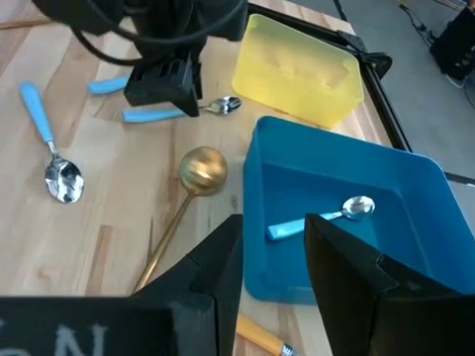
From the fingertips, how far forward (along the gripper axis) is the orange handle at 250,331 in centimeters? About 10.9cm along the axis.
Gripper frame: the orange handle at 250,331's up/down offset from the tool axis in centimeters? Go 16.3cm down.
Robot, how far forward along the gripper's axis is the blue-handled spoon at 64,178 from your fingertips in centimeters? Around 17.7cm forward.
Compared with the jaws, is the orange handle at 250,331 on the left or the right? The answer is left.
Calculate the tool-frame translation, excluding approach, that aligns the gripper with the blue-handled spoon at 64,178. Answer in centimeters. Move the gripper 18.1cm left and 5.2cm down.
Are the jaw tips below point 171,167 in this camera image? Yes.
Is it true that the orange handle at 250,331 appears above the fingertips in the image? No.
